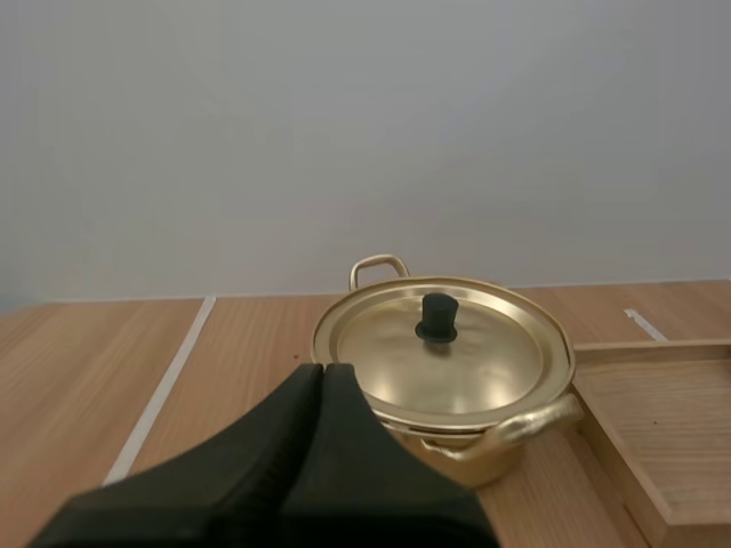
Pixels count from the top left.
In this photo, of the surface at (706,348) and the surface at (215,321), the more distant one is the surface at (215,321).
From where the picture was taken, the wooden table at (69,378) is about 37.5 cm away.
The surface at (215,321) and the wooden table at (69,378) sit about 13.3 cm from each other.
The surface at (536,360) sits 27.9 cm from the camera.
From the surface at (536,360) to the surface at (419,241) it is 23.3 cm.
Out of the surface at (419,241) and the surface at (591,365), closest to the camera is the surface at (591,365).
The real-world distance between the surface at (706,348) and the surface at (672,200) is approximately 18.7 cm.
